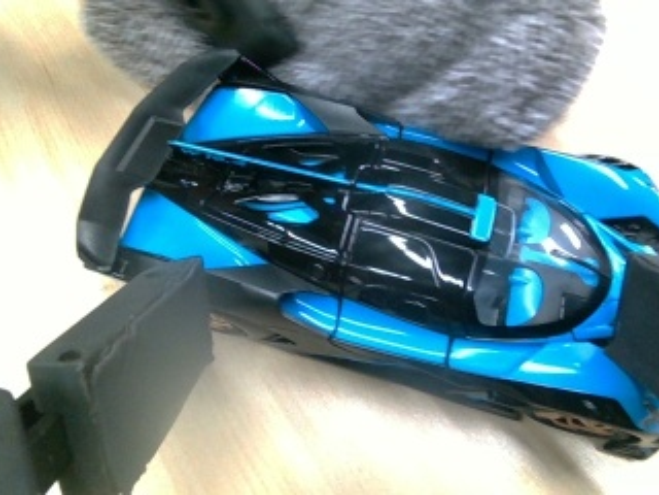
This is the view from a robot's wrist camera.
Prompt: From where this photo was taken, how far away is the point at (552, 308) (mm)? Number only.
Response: 90

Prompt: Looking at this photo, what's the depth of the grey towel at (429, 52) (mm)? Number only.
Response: 108

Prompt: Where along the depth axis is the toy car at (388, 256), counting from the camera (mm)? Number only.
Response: 91

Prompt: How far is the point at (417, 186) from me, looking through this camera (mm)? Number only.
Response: 95

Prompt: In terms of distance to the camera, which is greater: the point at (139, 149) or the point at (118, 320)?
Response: point at (139, 149)

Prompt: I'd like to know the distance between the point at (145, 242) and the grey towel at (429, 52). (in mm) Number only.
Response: 80

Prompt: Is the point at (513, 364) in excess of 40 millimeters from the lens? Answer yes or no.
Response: Yes.

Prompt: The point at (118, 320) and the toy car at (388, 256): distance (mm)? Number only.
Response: 50

